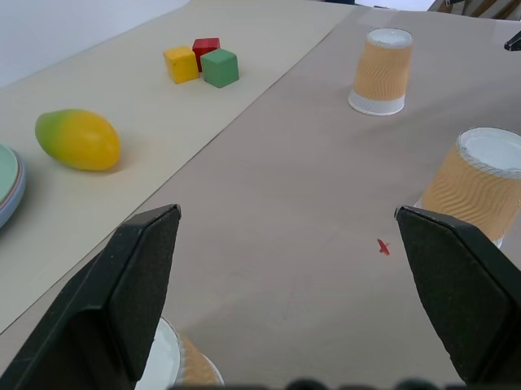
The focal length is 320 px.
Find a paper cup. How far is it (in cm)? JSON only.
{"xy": [377, 93], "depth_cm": 39.7}
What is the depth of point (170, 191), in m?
0.333
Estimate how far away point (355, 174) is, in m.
0.336
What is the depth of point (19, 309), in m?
0.247
